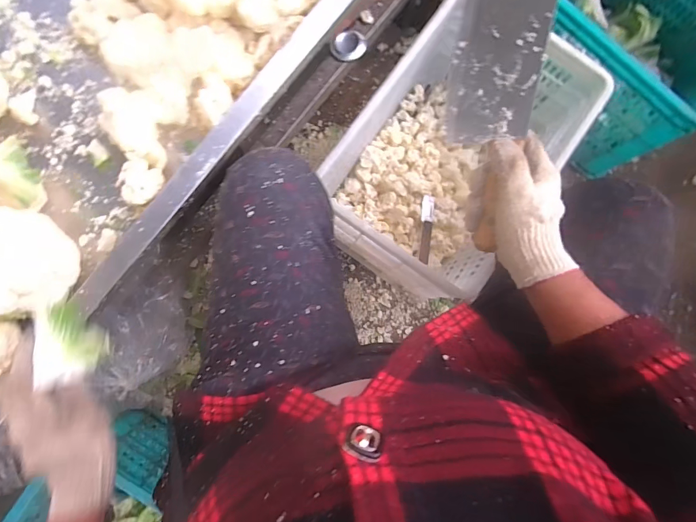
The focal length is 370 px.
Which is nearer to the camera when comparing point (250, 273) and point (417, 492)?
point (417, 492)

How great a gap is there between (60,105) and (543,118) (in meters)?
0.924

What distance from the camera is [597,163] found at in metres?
0.965

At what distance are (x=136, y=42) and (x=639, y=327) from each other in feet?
2.205

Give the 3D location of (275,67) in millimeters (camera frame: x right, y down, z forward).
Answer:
(-100, -255, 503)

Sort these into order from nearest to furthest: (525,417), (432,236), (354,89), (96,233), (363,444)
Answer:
(363,444), (525,417), (96,233), (432,236), (354,89)

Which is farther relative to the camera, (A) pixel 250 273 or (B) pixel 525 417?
(A) pixel 250 273

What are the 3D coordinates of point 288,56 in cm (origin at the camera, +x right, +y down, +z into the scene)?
(-8.3, -27.1, 50.9)

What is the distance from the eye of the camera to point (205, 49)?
495 mm

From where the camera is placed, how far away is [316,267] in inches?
17.30

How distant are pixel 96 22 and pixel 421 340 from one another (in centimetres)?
62.0

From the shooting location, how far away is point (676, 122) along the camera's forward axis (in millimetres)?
791

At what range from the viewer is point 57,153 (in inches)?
20.28

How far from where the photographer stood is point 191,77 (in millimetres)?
516

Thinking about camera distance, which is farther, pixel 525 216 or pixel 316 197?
pixel 316 197

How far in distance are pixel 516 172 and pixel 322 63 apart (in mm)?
502

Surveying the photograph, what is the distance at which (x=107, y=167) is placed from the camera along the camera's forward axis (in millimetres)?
519

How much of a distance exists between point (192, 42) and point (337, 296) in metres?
0.384

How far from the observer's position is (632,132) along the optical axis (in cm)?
86.5

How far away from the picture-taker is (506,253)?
0.408 m

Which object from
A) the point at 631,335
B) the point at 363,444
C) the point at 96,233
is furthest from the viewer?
the point at 96,233

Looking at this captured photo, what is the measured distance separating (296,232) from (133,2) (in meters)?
0.442

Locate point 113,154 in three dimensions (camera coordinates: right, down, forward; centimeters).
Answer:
(-34.1, -15.3, 51.7)
